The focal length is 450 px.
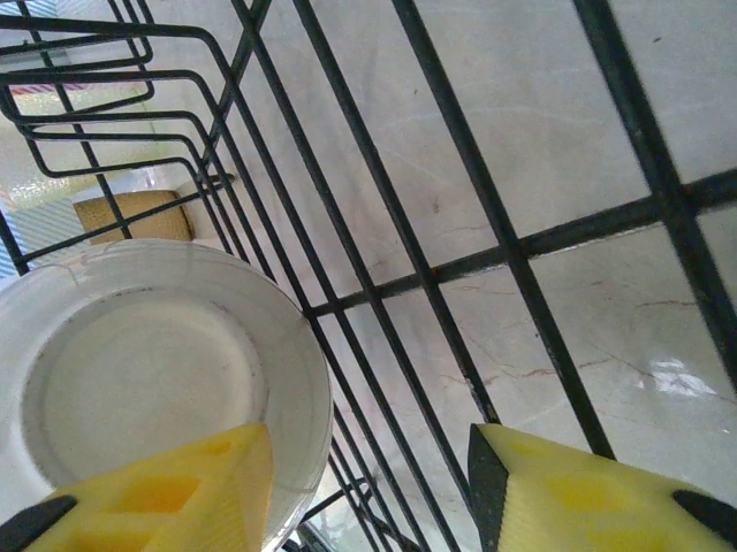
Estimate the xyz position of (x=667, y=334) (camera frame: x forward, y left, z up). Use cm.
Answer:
(8.5, -5.8, -1.1)

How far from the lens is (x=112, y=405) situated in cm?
11.1

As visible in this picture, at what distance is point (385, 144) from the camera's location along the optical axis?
132mm

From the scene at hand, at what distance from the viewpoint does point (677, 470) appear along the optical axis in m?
0.095

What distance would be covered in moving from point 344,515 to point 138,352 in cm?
30.4

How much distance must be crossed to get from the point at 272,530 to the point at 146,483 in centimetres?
6.1

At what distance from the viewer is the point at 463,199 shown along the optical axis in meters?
0.115

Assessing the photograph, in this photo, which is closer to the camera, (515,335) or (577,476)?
(577,476)

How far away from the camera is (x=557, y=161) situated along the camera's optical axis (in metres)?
0.090

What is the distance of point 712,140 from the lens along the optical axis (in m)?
0.067

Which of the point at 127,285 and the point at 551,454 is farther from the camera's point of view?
the point at 127,285

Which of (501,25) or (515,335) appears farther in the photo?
(515,335)

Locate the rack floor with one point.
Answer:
(542, 243)

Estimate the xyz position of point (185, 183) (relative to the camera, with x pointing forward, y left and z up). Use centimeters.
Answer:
(35.6, 14.0, 7.5)

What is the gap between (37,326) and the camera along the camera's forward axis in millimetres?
104

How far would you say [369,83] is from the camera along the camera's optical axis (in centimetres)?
12.7

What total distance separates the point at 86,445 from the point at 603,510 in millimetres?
109
